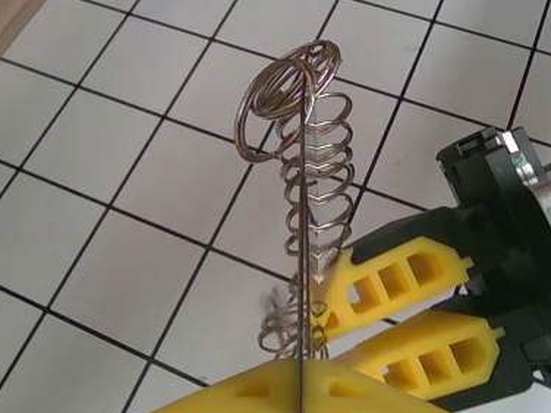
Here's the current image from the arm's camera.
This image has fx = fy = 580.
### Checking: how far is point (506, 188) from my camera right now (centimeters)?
18.8 cm, roughly.

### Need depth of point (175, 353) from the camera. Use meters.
Depth: 0.460 m.

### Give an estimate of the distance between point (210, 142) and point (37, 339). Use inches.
That's roughly 8.6 in.

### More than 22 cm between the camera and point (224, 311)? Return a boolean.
True

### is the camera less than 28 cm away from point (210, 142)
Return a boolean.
False

